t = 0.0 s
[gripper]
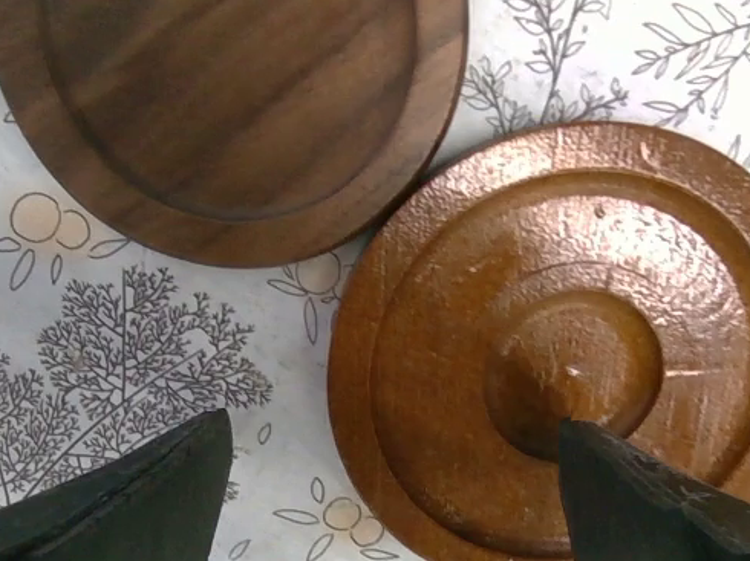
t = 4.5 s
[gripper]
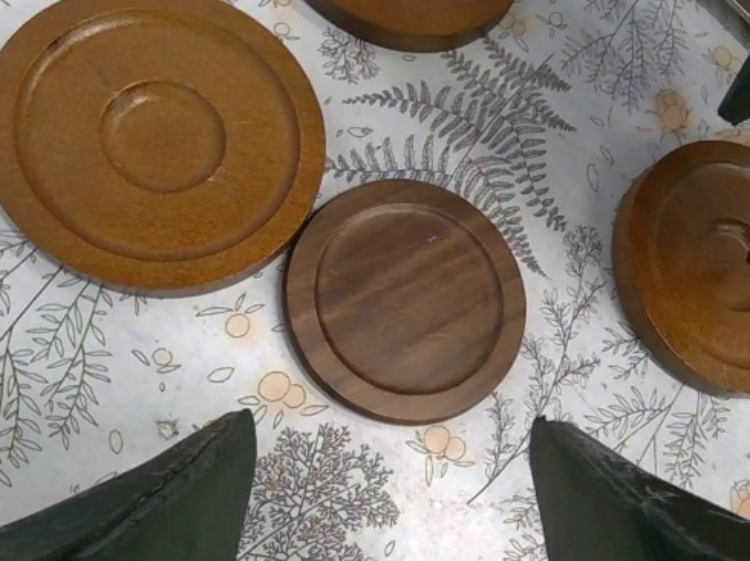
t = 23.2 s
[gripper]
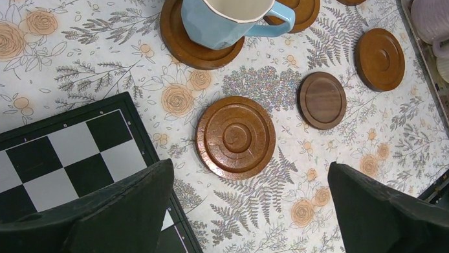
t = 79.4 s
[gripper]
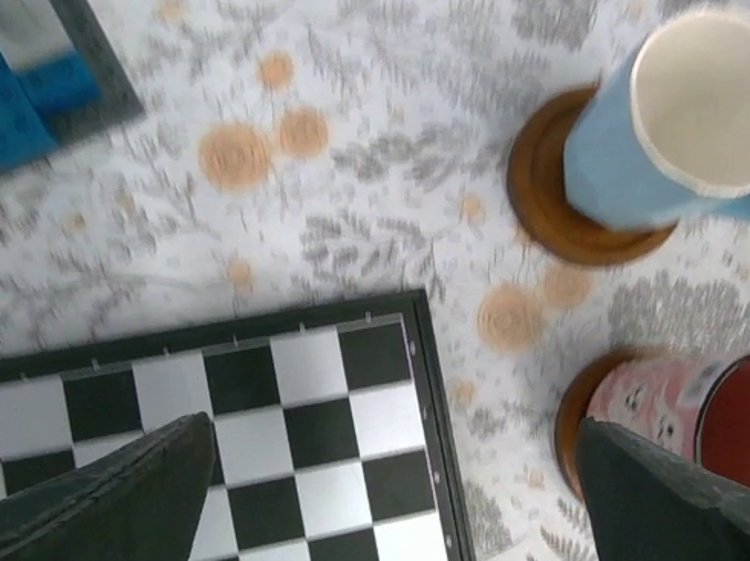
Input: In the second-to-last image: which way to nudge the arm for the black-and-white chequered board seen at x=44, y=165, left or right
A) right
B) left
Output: B
